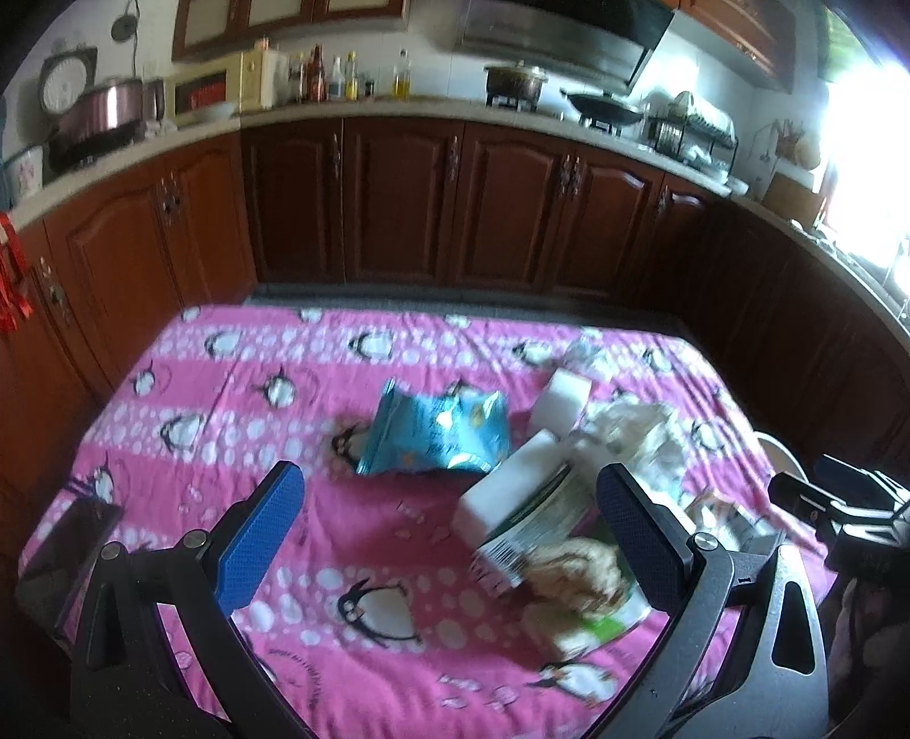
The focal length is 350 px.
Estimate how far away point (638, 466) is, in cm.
21.9
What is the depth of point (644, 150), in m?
0.983
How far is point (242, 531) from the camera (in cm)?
7.1
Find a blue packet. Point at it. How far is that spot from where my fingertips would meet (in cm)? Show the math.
Where the fingertips would meet: at (449, 464), depth ≈ 13.1 cm
Blue packet: at (459, 430), depth ≈ 28.6 cm
Forward = object depth - fingertip depth = 28.6 - 13.1 = 15.5 cm
Right of the fingertips ≈ 0.8 cm
Down from the fingertips ≈ 1.2 cm
Straight-line distance = sqrt(forward^2 + right^2 + down^2) = sqrt(15.5^2 + 0.8^2 + 1.2^2) = 15.6 cm
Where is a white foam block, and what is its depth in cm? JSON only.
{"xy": [500, 493], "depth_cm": 21.8}
